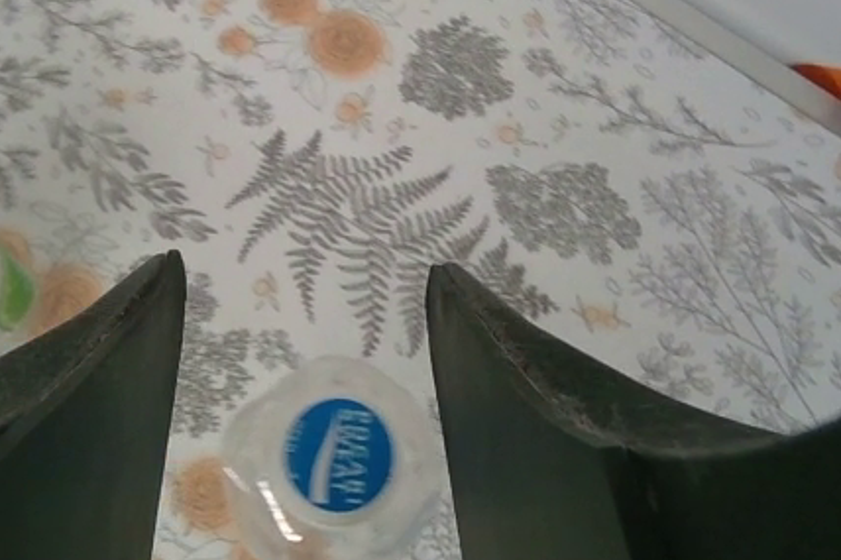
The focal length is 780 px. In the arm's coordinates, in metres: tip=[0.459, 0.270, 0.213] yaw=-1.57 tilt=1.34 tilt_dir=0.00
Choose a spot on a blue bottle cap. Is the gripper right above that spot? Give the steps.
Blue bottle cap: pixel (338, 447)
Spot straight below the gripper: (314, 438)
Offset right in the image ≈ 0.007 m
Offset up in the image ≈ -0.026 m
Image right, in the arm's axes = (cos(yaw), sin(yaw)) = (cos(-1.57), sin(-1.57)) = (0.001, -1.000)
Image up, in the arm's axes = (-sin(yaw), cos(yaw)) = (1.000, 0.001)
Move = offset right · image right + offset up · image up = 0.007 · (0.001, -1.000) + (-0.026) · (1.000, 0.001) = (-0.026, -0.007) m
New position = tip + move = (0.459, 0.270) + (-0.026, -0.007) = (0.433, 0.263) m
Length of the move = √((-0.026)² + (-0.007)²) = 0.027 m
Lined up (within 0.02 m)? 0.027 ≥ 0.02, so no
